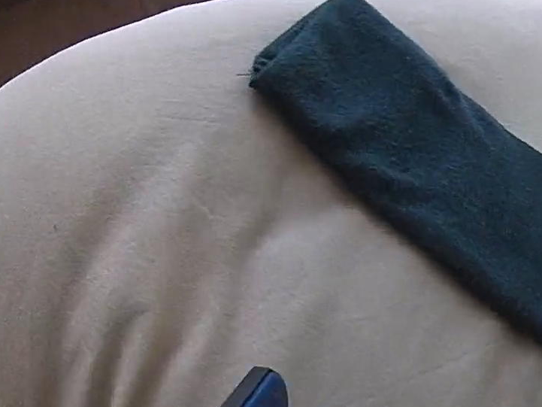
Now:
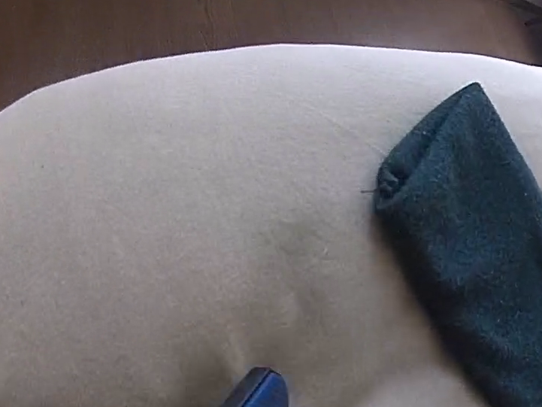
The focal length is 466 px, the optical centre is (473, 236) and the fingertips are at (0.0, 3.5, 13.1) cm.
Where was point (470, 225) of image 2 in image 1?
[349, 87]
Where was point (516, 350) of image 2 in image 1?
[417, 182]
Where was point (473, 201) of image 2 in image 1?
[350, 69]
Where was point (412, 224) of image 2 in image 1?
[279, 85]
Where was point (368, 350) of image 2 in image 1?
[264, 185]
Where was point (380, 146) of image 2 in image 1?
[255, 46]
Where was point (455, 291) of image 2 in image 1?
[335, 134]
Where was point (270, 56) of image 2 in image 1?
[166, 15]
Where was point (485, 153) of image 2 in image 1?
[358, 33]
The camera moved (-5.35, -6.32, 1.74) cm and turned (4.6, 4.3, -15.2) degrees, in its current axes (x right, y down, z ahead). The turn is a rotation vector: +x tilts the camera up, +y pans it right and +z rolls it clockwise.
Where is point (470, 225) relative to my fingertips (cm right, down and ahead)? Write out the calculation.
Match in image 1: (349, 87)
Lens distortion: too large to triangulate
Depth ~ 18.4 cm
Right of the camera = (x - centre x) * depth / focal length = (470 - 473) * 18.4 / 466 = -0.1 cm
Down from the camera = (y - centre y) * depth / focal length = (225 - 236) * 18.4 / 466 = -0.4 cm
Offset = (right, down, depth) - fingertips = (-0.1, -0.4, 18.4) - (0.0, 3.5, 13.1) = (-0.1, -3.9, 5.3) cm
Between the fingers? no
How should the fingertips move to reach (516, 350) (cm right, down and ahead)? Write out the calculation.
Match in image 1: (417, 182)
Lens distortion: small
Without the rotation = (417, 182) rotated by (-4.6, -4.3, 15.2) degrees = (393, 201)
Disparity in y = 201 - 350 = -149 px
Pixels from centre = 201 - 236 = -35 px
Depth = (focal length * move down - pixels from centre * move ahead) / disparity = (466 * (-6.32) - (-35) * 1.74) / (-149) = (-2945.12 - (-60.9)) / (-149) = -2884.22 / (-149) = 19.4 cm
Right of the camera ~ 1.8 cm
Down from the camera ~ 4.9 cm
Offset = (right, down, depth) - fingertips = (1.8, 4.9, 19.4) - (0.0, 3.5, 13.1) = (1.8, 1.4, 6.3) cm
Between the fingers? no
